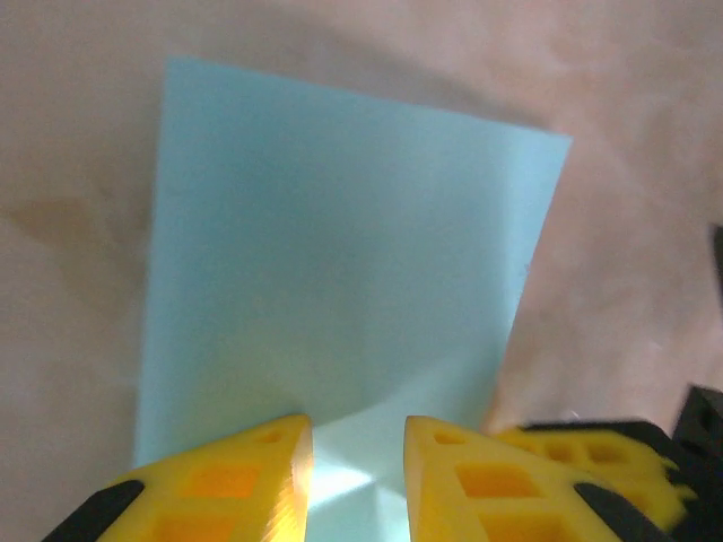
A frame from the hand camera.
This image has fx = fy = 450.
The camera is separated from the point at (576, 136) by 118 mm.
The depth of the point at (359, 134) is 85 mm.
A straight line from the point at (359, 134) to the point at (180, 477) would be 66 mm long.
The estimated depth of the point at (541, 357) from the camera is 144 mm.
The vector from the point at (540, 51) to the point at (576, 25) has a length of 13 mm.
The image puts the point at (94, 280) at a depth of 70 mm.
